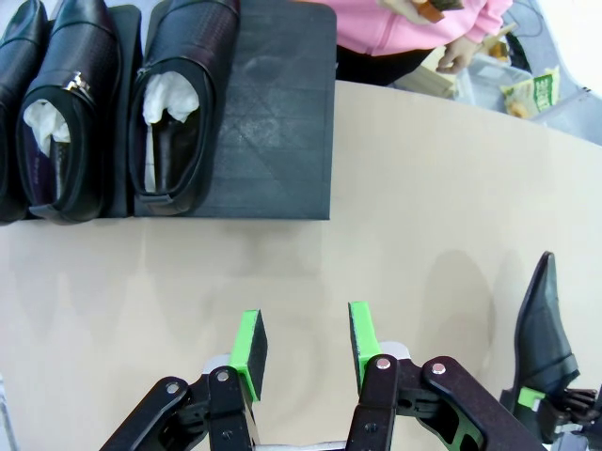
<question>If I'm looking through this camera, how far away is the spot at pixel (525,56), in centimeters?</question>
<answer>Roughly 160.0cm from the viewpoint.</answer>
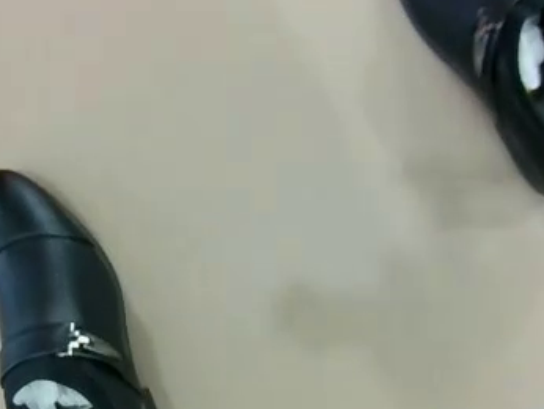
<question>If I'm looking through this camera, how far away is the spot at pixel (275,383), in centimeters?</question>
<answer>Roughly 40.8cm from the viewpoint.</answer>
